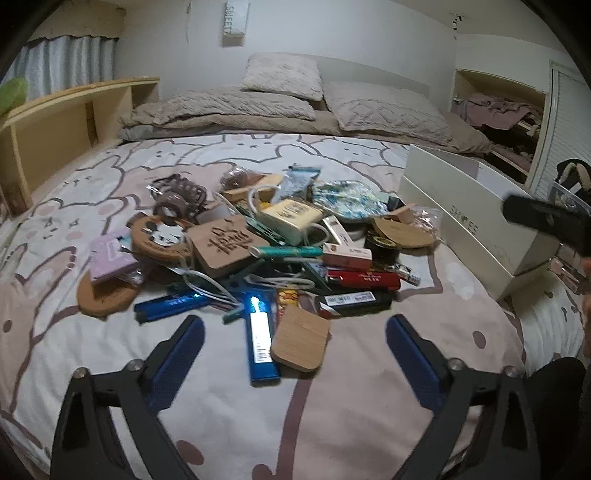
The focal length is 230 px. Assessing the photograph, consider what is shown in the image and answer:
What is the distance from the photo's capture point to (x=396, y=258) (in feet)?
0.849

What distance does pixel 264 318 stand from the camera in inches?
7.28

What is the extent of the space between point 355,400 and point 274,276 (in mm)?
139

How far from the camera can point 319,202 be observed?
30.2cm

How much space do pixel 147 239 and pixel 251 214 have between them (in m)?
0.127

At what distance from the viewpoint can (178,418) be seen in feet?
0.384

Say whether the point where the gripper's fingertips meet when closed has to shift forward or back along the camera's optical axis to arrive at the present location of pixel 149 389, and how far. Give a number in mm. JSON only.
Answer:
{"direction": "back", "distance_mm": 71}

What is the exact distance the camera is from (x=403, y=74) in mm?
987

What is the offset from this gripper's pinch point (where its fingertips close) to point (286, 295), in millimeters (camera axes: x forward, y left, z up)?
(85, 7, -5)

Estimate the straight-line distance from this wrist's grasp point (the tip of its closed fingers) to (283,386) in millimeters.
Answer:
70

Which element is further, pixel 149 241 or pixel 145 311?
pixel 149 241

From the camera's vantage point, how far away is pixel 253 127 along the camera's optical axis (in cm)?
78.2

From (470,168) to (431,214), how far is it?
0.303 meters

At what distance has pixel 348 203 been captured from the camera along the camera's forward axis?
1.023 feet

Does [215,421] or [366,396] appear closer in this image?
[215,421]

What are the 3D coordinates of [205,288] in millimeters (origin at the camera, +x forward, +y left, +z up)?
(214, 88, -35)

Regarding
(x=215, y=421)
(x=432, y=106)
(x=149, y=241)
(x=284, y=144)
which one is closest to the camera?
(x=215, y=421)

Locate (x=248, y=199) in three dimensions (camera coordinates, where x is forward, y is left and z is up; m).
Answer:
(0.320, 0.065, 0.078)

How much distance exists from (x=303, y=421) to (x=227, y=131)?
910 millimetres

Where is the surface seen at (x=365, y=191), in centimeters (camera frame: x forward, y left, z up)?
(33.4, -11.2, 9.6)

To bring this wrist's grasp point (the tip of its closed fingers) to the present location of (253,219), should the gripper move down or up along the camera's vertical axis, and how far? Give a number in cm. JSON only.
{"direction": "up", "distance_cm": 7.4}

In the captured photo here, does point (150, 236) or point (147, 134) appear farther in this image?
point (147, 134)

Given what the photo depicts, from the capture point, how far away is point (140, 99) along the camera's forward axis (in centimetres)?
87.5

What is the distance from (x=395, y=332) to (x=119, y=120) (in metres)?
1.168

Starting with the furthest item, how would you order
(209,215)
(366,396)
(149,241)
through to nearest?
(209,215) > (149,241) > (366,396)

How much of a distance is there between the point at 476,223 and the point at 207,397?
37.5cm

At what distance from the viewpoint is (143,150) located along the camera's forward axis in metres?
0.594
